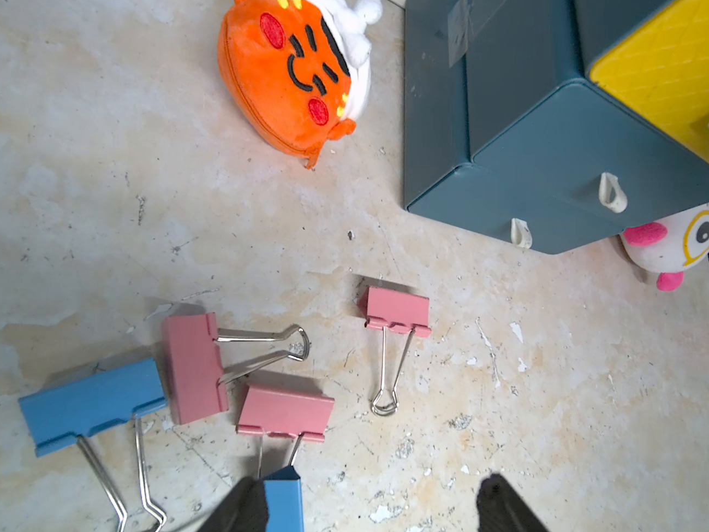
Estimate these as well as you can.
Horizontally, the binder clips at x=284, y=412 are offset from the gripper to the left.
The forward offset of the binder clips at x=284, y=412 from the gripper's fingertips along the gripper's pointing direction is 0.092 m.
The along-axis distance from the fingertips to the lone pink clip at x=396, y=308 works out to 0.156 m.
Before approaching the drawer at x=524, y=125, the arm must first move 0.080 m right and 0.070 m up.
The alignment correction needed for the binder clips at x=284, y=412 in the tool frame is 0.054 m left and 0.066 m down.
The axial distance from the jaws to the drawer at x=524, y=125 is 0.154 m.
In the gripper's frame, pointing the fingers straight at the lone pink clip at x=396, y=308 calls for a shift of 0.011 m right and 0.040 m down.
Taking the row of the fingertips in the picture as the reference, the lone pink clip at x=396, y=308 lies above it.
